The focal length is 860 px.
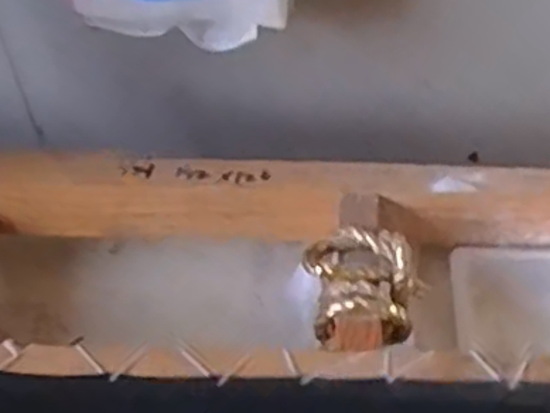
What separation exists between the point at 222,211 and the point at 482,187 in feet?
0.511

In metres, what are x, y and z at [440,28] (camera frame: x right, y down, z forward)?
(0.117, -0.124, 0.611)

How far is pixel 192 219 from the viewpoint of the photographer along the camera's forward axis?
1.716 ft

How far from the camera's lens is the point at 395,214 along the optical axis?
1.656ft

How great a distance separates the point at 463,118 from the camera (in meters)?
0.655

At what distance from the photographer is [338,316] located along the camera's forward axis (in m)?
0.426

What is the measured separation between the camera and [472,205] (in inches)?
19.73

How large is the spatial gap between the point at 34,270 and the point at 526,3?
1.178 ft

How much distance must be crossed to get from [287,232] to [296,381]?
149 mm

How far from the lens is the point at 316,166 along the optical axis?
515 mm

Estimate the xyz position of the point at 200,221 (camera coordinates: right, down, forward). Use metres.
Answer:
(-0.044, 0.010, 0.523)

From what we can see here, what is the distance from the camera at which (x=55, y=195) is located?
517 millimetres

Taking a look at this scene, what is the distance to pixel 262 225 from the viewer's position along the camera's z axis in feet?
1.717

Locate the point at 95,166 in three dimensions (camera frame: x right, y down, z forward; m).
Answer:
(-0.102, -0.022, 0.516)

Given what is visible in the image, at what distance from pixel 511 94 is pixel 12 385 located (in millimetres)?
403

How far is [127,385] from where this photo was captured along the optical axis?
395 mm
